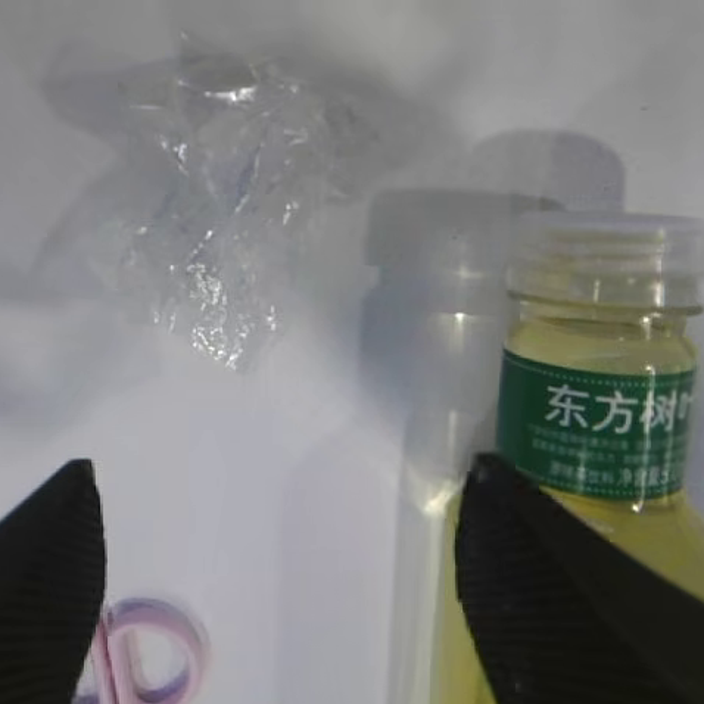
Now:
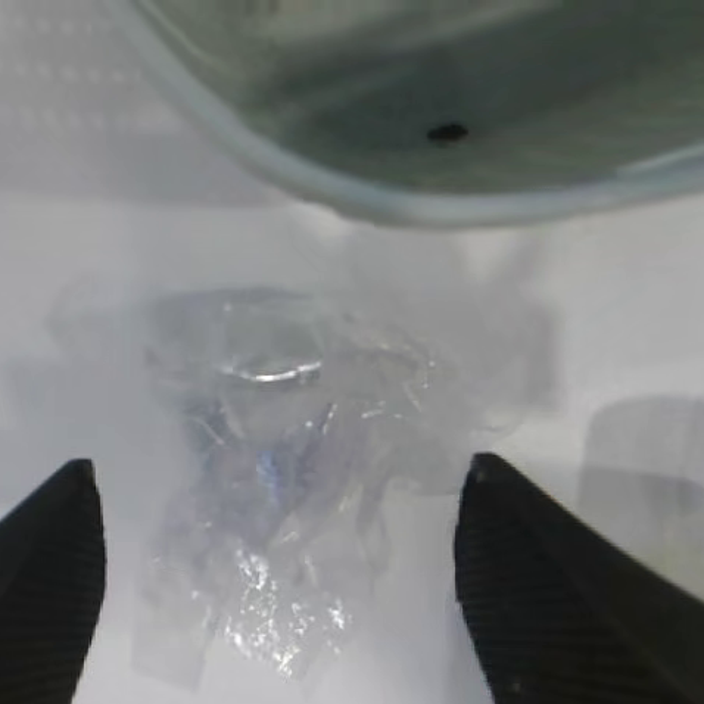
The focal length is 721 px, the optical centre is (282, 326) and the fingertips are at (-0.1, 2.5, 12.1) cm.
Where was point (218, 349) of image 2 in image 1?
[176, 71]
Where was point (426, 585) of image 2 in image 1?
[336, 282]
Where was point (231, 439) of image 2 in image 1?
[187, 150]
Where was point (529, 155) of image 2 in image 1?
out of view
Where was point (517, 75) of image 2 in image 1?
out of view
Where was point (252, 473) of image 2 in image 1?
[204, 185]
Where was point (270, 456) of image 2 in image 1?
[218, 168]
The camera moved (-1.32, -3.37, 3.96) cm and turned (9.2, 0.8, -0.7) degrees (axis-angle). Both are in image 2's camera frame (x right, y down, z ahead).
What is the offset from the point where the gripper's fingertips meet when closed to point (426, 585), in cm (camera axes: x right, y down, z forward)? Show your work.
In image 1: (336, 282)
Lens distortion: small
Without the rotation = (336, 282) rotated by (-9.2, -0.8, 0.7) degrees = (326, 399)
Disparity in y = 399 - 585 = -186 px
Pixels from centre = 399 - 326 = 73 px
Depth = (focal length × move down - pixels from centre × move ahead) / disparity = (721 × (-3.37) - 73 × 3.96) / (-186) = (-2429.77 - 289.08) / (-186) = -2718.85 / (-186) = 14.6 cm
Right of the camera = (x - centre x) × depth / focal length = (426 - 282) × 14.6 / 721 = 2.9 cm
Down from the camera = (y - centre y) × depth / focal length = (585 - 326) × 14.6 / 721 = 5.2 cm
From the fingertips = (right, down, depth) - fingertips = (2.9, 5.2, 14.6) - (-0.1, 2.5, 12.1) = (3.0, 2.7, 2.5) cm
Between the fingers? no
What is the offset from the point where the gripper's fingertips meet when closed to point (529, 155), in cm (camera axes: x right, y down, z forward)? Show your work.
In image 1: out of view, so can't triangulate
Depth by eye ≈ 14.6 cm
Right of the camera = (x - centre x) × depth / focal length = (529 - 282) × 14.6 / 721 = 5.0 cm
Down from the camera = (y - centre y) × depth / focal length = (155 - 326) × 14.6 / 721 = -3.5 cm
From the fingertips = (right, down, depth) - fingertips = (5.0, -3.5, 14.6) - (-0.1, 2.5, 12.1) = (5.1, -6.0, 2.5) cm
Between the fingers? no
